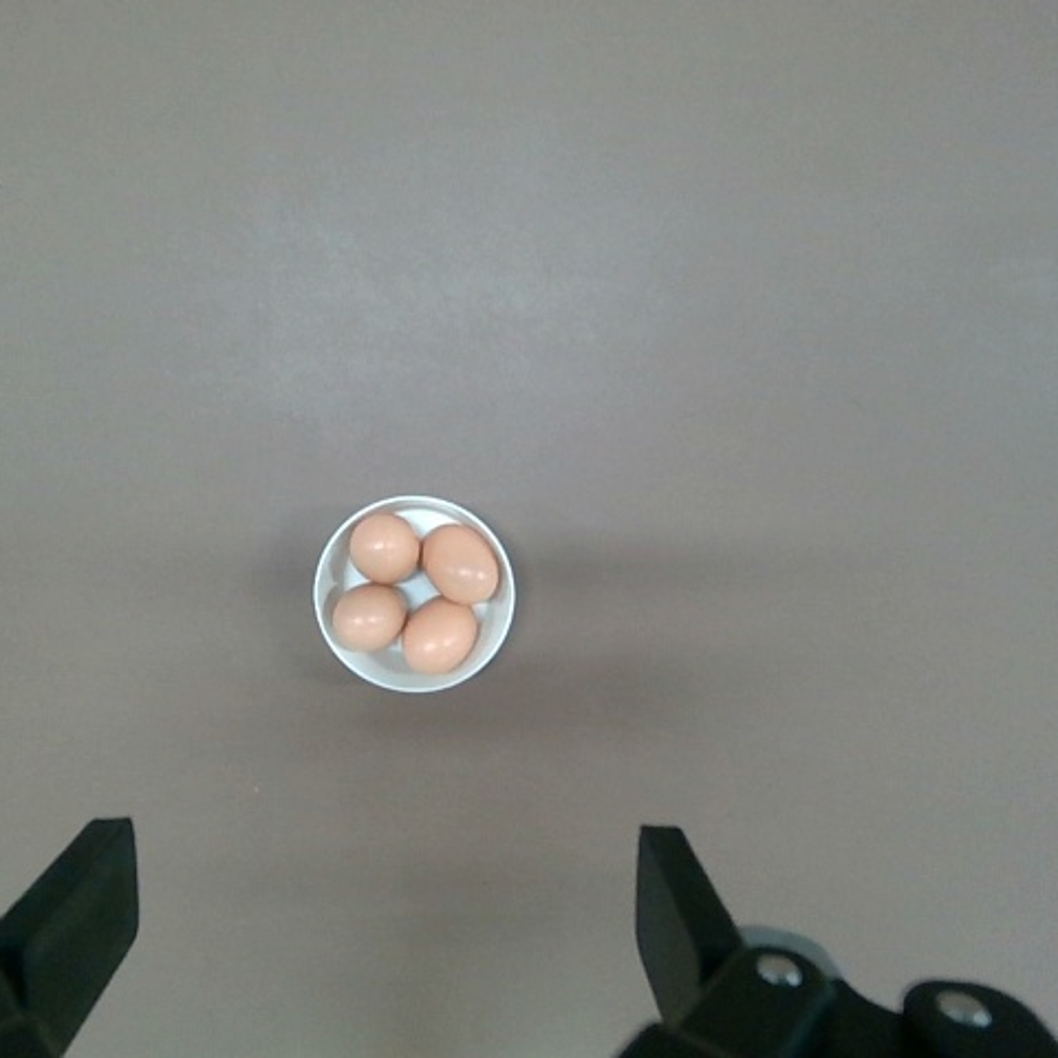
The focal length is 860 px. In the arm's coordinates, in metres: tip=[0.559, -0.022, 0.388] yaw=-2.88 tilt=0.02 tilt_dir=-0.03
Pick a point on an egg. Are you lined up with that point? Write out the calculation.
Egg: at (461, 567)
Spot straight below the gripper: (438, 569)
Gap right in the picture ≈ 0.014 m
Gap up in the picture ≈ 0.001 m
Picture right, in the arm's axes = (cos(yaw), sin(yaw)) = (cos(-2.88), sin(-2.88)) = (-0.966, -0.259)
Picture up, in the arm's axes = (-sin(yaw), cos(yaw)) = (0.259, -0.966)
Move = gap right × picture right + gap up × picture up = 0.014 × (-0.966, -0.259) + 0.001 × (0.259, -0.966) = (-0.013, -0.005) m
Goal = tip + move = (0.559, -0.022) + (-0.013, -0.005) = (0.546, -0.027) m
Length of the move = √((-0.013)² + (-0.005)²) = 0.014 m
Lined up (within 0.02 m)? 0.014 < 0.02, so yes
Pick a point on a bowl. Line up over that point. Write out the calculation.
Bowl: at (384, 666)
Spot straight below the gripper: (438, 569)
Gap right in the picture ≈ -0.034 m
Gap up in the picture ≈ -0.061 m
Picture right, in the arm's axes = (cos(yaw), sin(yaw)) = (cos(-2.88), sin(-2.88)) = (-0.966, -0.259)
Picture up, in the arm's axes = (-sin(yaw), cos(yaw)) = (0.259, -0.966)
Move = gap right × picture right + gap up × picture up = -0.034 × (-0.966, -0.259) + (-0.061) × (0.259, -0.966) = (0.017, 0.068) m
Goal = tip + move = (0.559, -0.022) + (0.017, 0.068) = (0.576, 0.046) m
Length of the move = √(0.017² + 0.068²) = 0.070 m
Already lined up (within 0.02 m)? 0.070 ≥ 0.02, so no
